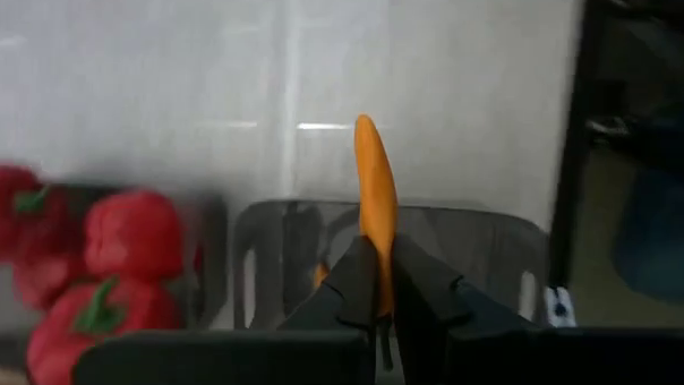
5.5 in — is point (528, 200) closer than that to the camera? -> No
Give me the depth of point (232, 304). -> 13.3 in
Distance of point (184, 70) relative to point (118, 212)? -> 5.2 in
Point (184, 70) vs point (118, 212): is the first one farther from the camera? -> Yes
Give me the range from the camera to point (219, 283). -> 13.3 in
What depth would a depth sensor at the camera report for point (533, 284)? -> 12.1 in
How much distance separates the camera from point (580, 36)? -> 10.8 in
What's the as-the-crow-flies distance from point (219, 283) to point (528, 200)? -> 10.9 in
